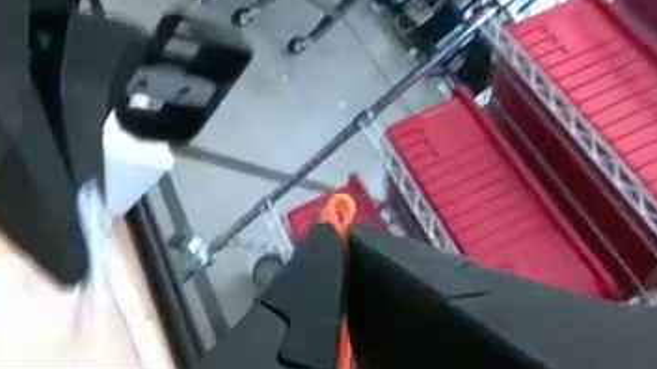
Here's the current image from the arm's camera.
1. how far is it point column 265, row 112 to point column 581, row 34
Answer in feet. No need to be exact.
6 ft
2. Give me the range from the camera to point column 265, row 112. Answer in feet. No need to be exact.
10 ft
3. Where along the depth axis is point column 397, row 38, counting from the camera (feet)? No need to be exact.
15 ft
4. I need the actual distance from point column 97, row 176 to point column 557, row 226, not the on-screen one. Answer in feet. No need to be exact.
4 ft
5. Camera-to-point column 581, row 34 range (feet)? No need to be exact.
4 ft
6. What's the depth to point column 270, row 211 (feet)? No need to be exact.
5 ft
7. From this vantage point, how far off is point column 577, row 23 (feet)? No need to be exact.
4 ft
